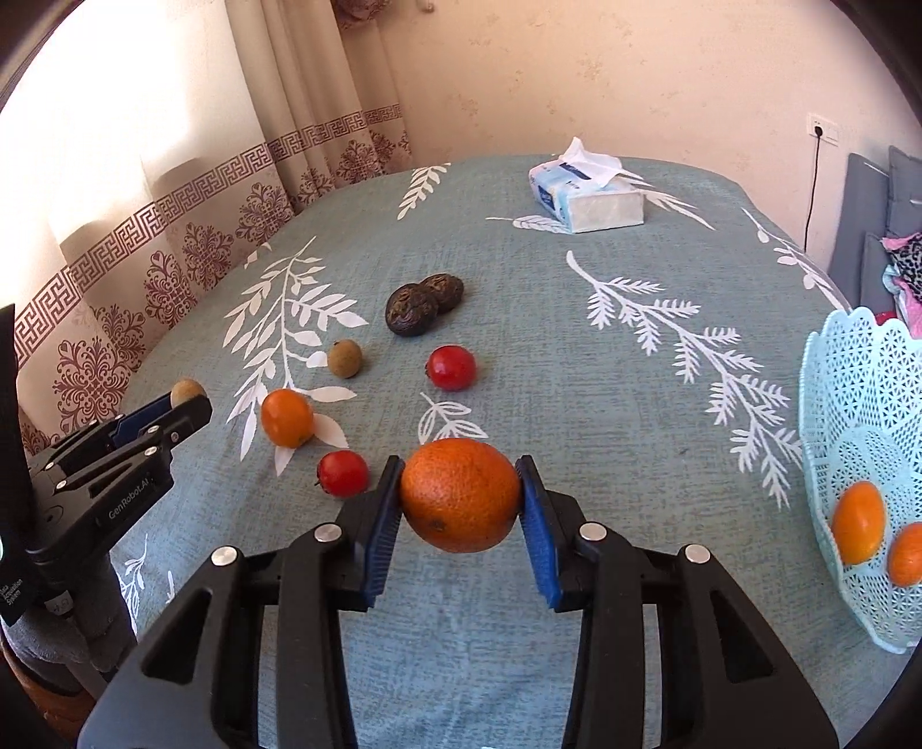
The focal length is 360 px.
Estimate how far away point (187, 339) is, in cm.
33.6
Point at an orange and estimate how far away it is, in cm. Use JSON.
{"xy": [459, 487], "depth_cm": 9.8}
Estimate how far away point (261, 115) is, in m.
0.46
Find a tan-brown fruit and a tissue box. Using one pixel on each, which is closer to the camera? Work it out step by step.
Tan-brown fruit: at (344, 360), depth ~ 24.3 cm
Tissue box: at (587, 206), depth ~ 31.2 cm
Depths: 24.3 < 31.2
Closer to the camera: tan-brown fruit
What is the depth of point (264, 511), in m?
0.18
